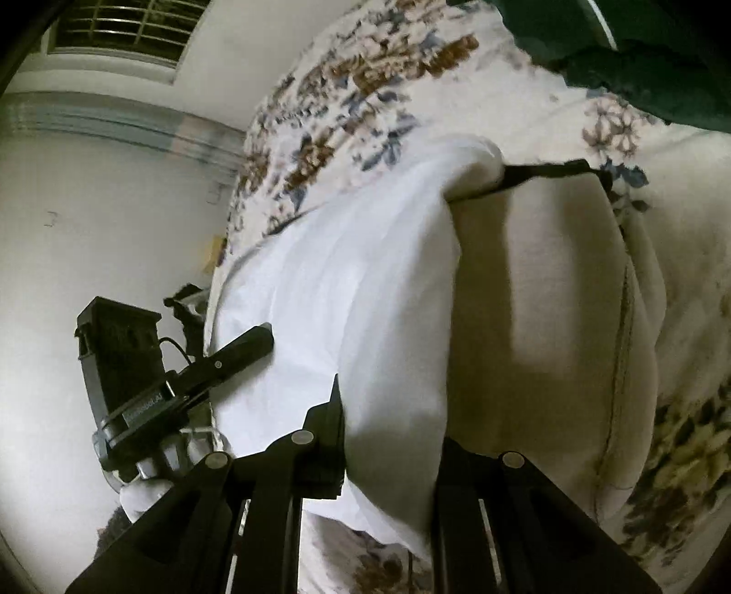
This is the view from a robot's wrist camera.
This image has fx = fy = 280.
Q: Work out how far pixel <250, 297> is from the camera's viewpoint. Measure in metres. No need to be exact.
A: approximately 0.22 m
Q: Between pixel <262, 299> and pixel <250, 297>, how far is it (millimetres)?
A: approximately 13 mm
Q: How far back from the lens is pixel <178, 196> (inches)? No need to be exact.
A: approximately 65 in
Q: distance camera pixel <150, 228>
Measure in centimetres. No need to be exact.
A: approximately 158 cm
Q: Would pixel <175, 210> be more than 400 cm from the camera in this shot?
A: no
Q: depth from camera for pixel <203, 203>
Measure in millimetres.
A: approximately 1799 mm
